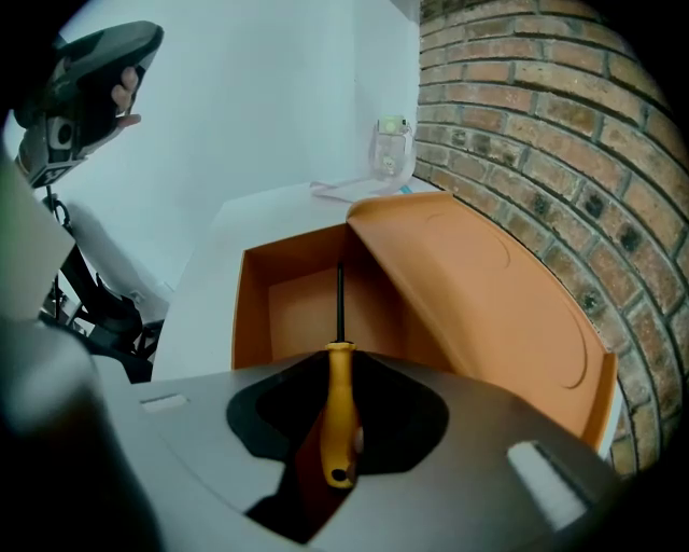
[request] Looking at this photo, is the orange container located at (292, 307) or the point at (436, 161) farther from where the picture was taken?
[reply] The point at (436, 161)
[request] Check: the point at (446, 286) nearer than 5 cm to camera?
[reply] No
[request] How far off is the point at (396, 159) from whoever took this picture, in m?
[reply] Approx. 0.367 m
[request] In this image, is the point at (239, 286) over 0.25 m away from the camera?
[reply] No
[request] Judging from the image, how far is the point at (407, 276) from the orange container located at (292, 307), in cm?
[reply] Approx. 11.5 cm
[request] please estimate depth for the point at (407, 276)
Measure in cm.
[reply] Approx. 10.1 cm
